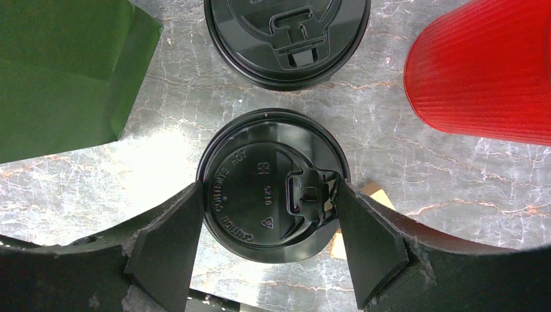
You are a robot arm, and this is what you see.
Distance from the fingertips to the ribbed red cup located at column 477, row 80: 5.2 inches.
Along the tool axis, the green paper bag located at column 79, row 43 sits beyond the tool tip by 2.6 inches.
The side of the gripper that the green paper bag located at column 79, row 43 is on is the left.
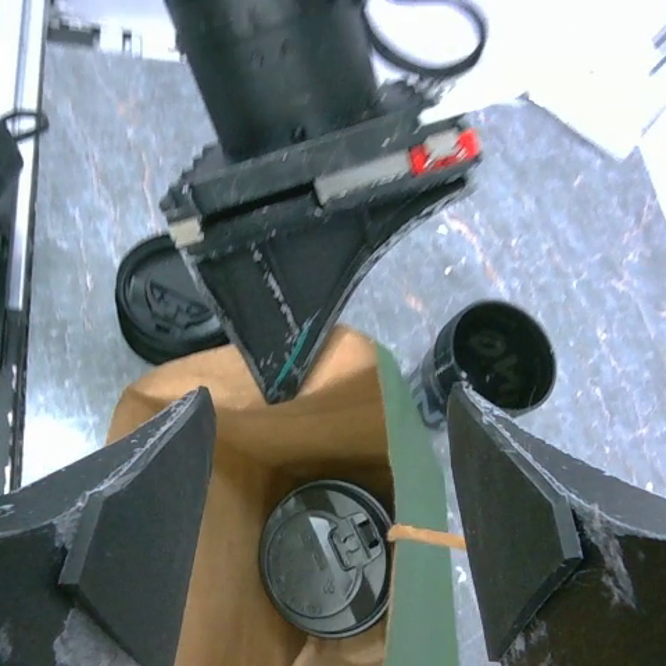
Distance from the fingertips to the black coffee cup located at column 489, row 353: 14.9 inches.
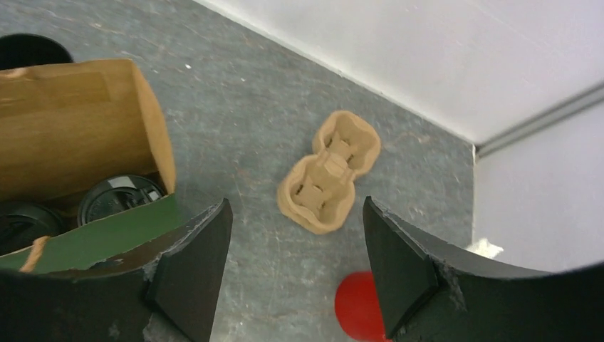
Distance from the fingertips to the red cup located at column 357, row 304: 12.9 inches.
